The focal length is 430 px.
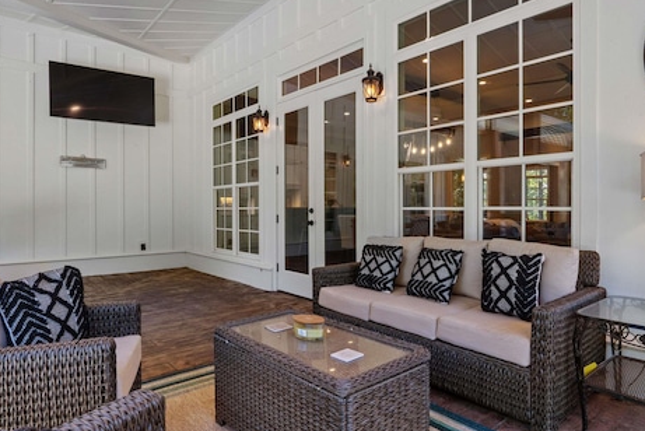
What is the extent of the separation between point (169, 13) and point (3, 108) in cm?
293

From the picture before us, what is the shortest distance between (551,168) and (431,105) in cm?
121

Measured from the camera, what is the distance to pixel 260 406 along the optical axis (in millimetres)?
1934

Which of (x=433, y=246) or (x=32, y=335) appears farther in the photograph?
(x=433, y=246)

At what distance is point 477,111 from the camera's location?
335 cm

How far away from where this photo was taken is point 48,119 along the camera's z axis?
6.90 meters

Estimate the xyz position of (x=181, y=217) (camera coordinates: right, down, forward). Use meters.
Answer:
(-2.54, 0.04, 7.98)

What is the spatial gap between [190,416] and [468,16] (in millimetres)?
3430

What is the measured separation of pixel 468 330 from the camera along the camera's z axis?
2360mm

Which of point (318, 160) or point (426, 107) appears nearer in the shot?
point (426, 107)

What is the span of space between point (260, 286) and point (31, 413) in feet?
14.0

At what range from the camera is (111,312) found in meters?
2.32

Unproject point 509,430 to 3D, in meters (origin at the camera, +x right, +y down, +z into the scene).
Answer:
(0.96, 1.09, 2.12)

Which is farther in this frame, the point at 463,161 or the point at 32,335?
the point at 463,161

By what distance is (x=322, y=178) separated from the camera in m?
4.91

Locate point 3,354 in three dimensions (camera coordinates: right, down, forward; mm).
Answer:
(-1086, 477, 1554)

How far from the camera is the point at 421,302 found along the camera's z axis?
9.31 ft

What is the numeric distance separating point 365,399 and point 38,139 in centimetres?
711

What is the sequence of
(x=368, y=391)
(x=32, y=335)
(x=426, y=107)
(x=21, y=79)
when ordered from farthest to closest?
(x=21, y=79)
(x=426, y=107)
(x=32, y=335)
(x=368, y=391)

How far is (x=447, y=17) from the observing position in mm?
3537

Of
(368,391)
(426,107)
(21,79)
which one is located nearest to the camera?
(368,391)

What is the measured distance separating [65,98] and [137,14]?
1902 millimetres

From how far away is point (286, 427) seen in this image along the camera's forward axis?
1800mm
